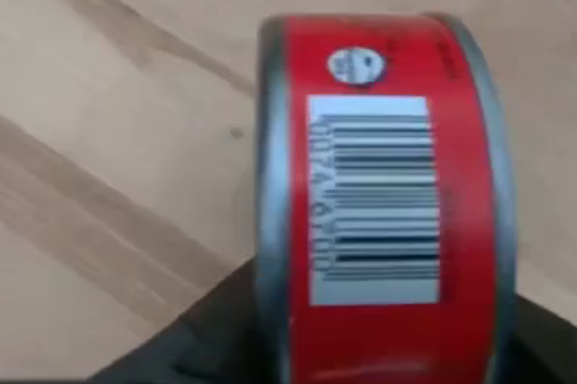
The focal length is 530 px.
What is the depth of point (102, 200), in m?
0.149
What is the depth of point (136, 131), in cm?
15.4
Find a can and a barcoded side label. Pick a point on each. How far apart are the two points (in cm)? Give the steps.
Can: pixel (386, 260), depth ≈ 7.0 cm
Barcoded side label: pixel (371, 164), depth ≈ 7.3 cm
Difference across the image ≈ 1.3 cm
Depth difference = 7.3 - 7.0 = 0.3 cm
Total distance = sqrt(difference across the image^2 + depth difference^2) = sqrt(1.3^2 + 0.3^2) = 1.3 cm
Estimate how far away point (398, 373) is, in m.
0.073
